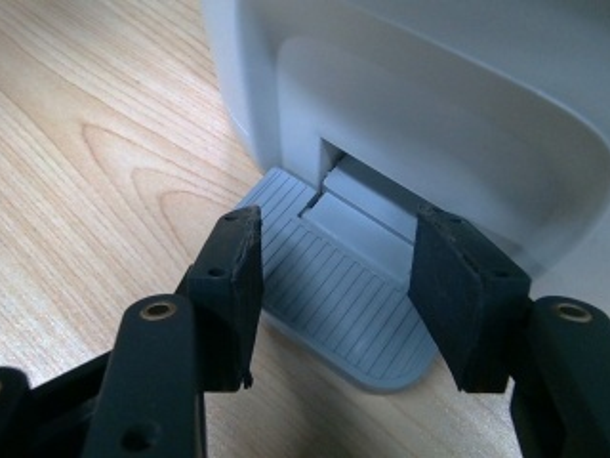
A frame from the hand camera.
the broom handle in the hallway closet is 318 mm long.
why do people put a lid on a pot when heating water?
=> a lid traps the heat so the water boils faster.
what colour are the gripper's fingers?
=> they're black.
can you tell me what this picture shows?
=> a two-fingered gripper is reaching towards a ribbed pedal at the base of a plastic object standing on a wood-grain surface.
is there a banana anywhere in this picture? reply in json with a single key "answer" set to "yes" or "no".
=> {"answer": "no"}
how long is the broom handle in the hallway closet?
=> the broom handle is 318 mm long.
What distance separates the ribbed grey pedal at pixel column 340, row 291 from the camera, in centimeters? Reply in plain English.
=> Roughly 10 cm.
